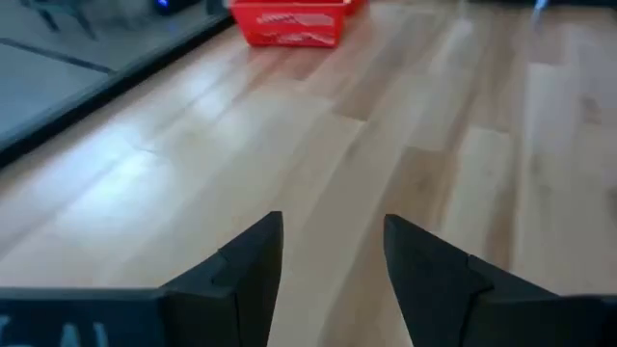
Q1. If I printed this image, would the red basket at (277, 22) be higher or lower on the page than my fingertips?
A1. In the image, the red basket at (277, 22) appears higher than the fingertips.

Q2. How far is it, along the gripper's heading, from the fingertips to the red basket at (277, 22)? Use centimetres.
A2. Ignoring sideways offset, the red basket at (277, 22) is ahead of the fingertips along the approach axis by 34.1 centimetres.

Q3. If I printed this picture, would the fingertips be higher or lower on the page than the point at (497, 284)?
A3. In the picture, the fingertips appear higher than the point at (497, 284).

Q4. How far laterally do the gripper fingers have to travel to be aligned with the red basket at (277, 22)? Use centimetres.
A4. The lateral move that lines the hand up with the red basket at (277, 22) is 5.4 centimetres to the left.

